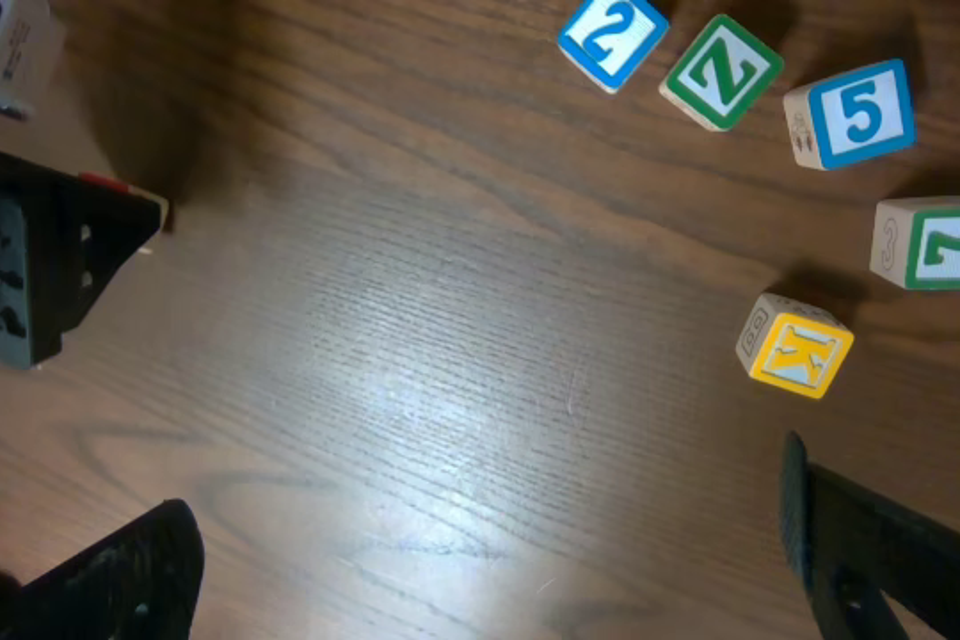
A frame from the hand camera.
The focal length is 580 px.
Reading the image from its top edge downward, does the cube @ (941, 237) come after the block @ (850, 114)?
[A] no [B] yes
B

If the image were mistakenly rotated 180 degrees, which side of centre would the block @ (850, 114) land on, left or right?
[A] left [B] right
A

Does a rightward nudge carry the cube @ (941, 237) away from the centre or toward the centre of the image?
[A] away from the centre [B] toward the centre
A

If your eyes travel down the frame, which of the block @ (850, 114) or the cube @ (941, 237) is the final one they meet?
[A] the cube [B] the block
A

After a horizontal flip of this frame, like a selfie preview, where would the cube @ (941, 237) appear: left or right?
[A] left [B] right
A

